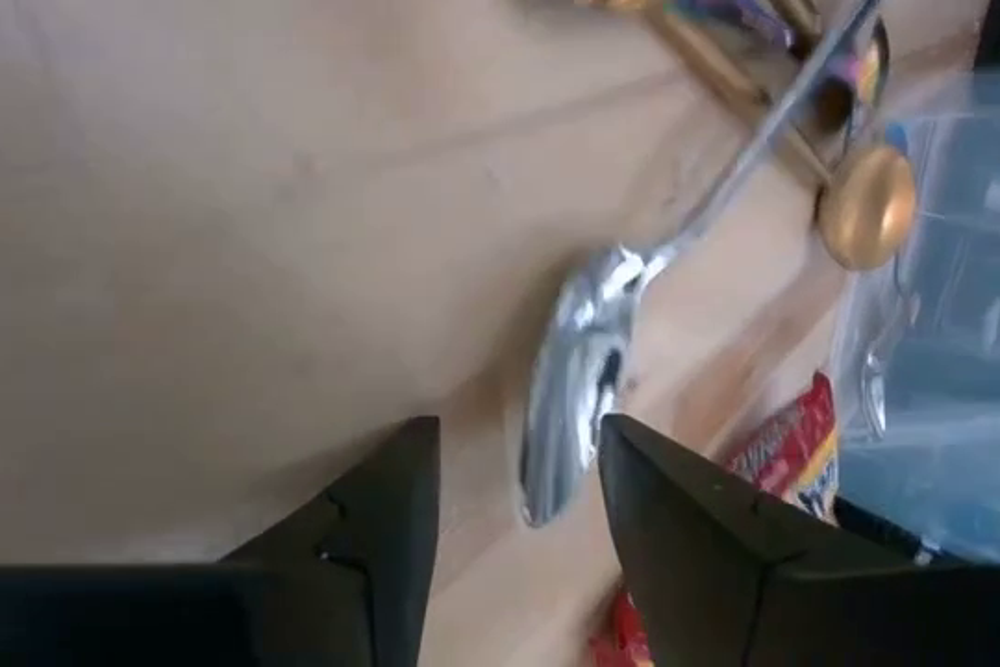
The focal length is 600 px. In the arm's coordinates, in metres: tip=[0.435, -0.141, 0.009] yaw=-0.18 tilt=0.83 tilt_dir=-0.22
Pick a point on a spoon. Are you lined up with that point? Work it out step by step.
Spoon: at (584, 354)
Going straight down, the gripper lands at: (468, 416)
Offset right in the image ≈ 0.019 m
Offset up in the image ≈ 0.011 m
Image right, in the arm's axes = (cos(yaw), sin(yaw)) = (cos(-0.18), sin(-0.18)) = (0.984, -0.179)
Image up, in the arm's axes = (-sin(yaw), cos(yaw)) = (0.179, 0.984)
Move = offset right × image right + offset up × image up = 0.019 × (0.984, -0.179) + 0.011 × (0.179, 0.984) = (0.021, 0.007) m
New position = tip + move = (0.435, -0.141) + (0.021, 0.007) = (0.456, -0.134) m
Length of the move = √(0.021² + 0.007²) = 0.022 m
Lined up (within 0.02 m)? 0.022 ≥ 0.02, so no
